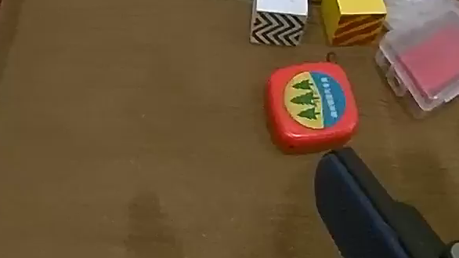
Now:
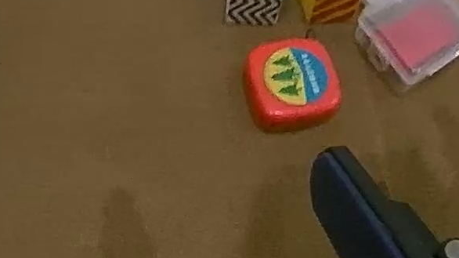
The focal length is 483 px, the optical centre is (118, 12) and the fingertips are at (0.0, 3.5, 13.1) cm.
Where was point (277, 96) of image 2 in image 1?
[296, 119]
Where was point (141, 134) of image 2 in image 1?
[163, 150]
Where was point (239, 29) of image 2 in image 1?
[262, 49]
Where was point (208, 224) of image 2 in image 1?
[223, 238]
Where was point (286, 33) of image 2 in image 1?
[308, 55]
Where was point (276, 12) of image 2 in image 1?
[300, 34]
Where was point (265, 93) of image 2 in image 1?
[284, 116]
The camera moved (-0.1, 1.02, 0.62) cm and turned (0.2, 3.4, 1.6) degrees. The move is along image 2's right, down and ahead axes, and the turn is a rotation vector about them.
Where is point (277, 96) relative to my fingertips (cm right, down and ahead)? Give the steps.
Same point in image 1: (296, 119)
Lens distortion: too large to triangulate
Depth: about 21.3 cm
Right of the camera: about 7.4 cm
Down from the camera: about 3.9 cm
From the fingertips = (right, down, depth) - fingertips = (7.4, 3.9, 21.3) - (0.0, 3.5, 13.1) = (7.4, 0.4, 8.2) cm
Would closing now pinch that exact spot? no
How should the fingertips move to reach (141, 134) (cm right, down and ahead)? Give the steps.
Same point in image 1: (163, 150)
Lens distortion: too large to triangulate
Depth: about 22.2 cm
Right of the camera = (x - centre x) * depth / focal length = (141 - 118) * 22.2 / 483 = 1.1 cm
Down from the camera = (y - centre y) * depth / focal length = (134 - 12) * 22.2 / 483 = 5.6 cm
From the fingertips = (right, down, depth) - fingertips = (1.1, 5.6, 22.2) - (0.0, 3.5, 13.1) = (1.1, 2.1, 9.1) cm
Would closing now pinch that exact spot? no
